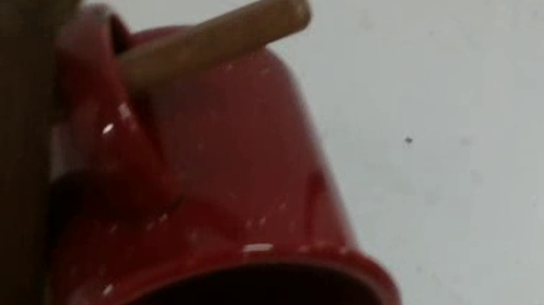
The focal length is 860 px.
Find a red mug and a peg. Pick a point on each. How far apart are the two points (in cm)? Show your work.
Red mug: pixel (239, 207), depth ≈ 20.2 cm
Peg: pixel (216, 39), depth ≈ 18.3 cm
Gap across the image ≈ 3.5 cm
Depth gap = 20.2 - 18.3 = 1.9 cm
Total distance = sqrt(gap across the image^2 + depth gap^2) = sqrt(3.5^2 + 1.9^2) = 4.0 cm
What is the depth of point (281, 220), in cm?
20.2
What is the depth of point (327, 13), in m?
0.439
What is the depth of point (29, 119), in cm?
18.1
